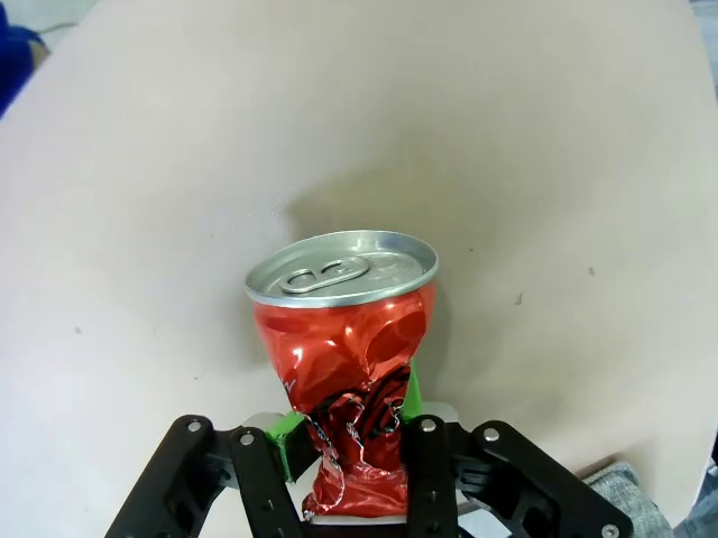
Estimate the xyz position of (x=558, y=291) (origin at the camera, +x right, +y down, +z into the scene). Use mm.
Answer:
(82, 6, 154)

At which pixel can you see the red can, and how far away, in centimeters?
[344,369], 10.4 centimeters

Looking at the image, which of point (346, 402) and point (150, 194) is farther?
point (150, 194)

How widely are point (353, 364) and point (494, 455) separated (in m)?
0.04

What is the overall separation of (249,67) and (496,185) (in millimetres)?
94

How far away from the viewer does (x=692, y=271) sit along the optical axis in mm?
152

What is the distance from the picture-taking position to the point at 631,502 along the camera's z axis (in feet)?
0.58

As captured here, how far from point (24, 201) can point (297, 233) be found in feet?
0.42

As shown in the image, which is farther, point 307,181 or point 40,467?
point 40,467

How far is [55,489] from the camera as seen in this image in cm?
22.4

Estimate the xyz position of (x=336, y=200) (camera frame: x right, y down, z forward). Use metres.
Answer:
(-0.008, -0.027, 0.137)

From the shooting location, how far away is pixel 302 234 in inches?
5.59

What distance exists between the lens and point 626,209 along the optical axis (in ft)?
0.46

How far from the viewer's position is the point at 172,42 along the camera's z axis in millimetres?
111

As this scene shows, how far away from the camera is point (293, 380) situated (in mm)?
108

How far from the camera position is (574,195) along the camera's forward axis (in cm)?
13.7

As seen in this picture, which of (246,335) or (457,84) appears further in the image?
(246,335)

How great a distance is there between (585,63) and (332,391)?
13.9 cm
